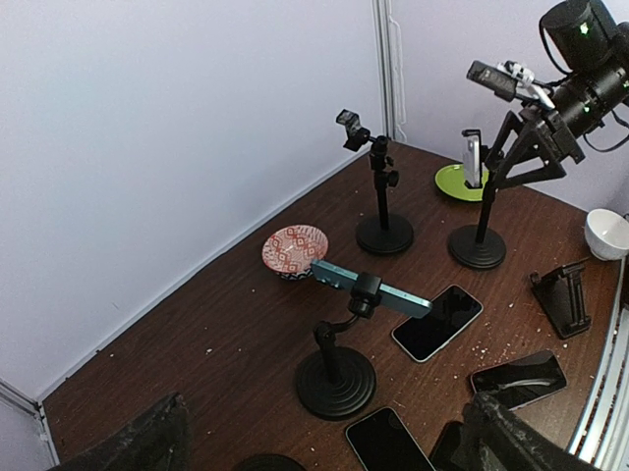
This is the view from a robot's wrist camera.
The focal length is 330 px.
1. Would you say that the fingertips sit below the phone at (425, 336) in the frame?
yes
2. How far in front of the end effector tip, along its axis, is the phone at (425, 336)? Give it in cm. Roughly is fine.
approx. 31 cm
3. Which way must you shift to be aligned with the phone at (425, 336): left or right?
right
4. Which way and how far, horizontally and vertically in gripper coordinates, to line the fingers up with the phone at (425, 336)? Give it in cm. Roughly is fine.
right: 15 cm; down: 23 cm
